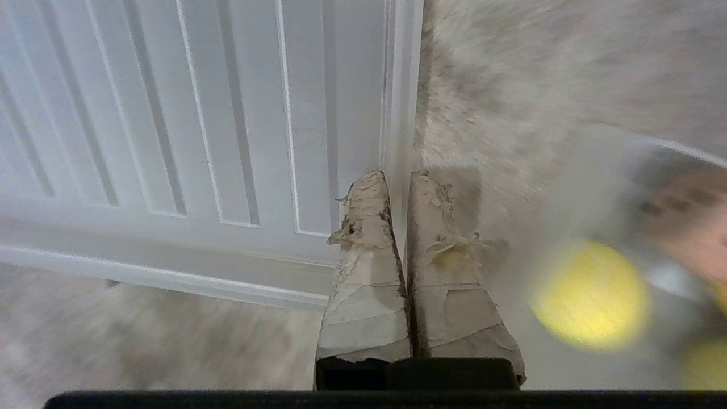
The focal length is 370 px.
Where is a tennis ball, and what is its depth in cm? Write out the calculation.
Position in the image: (592, 305)
Edge pixels: (555, 271), (639, 333)
Span in pixels = √((639 − 555)² + (333 − 271)²) = 104 px
Physical span ≈ 5.9 cm
Distance = focal length × physical span / span in pixels = 370 × 5.9 / 104 = 21.0 cm
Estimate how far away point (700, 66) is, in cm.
19.3
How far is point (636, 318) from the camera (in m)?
0.197
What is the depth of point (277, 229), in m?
0.281
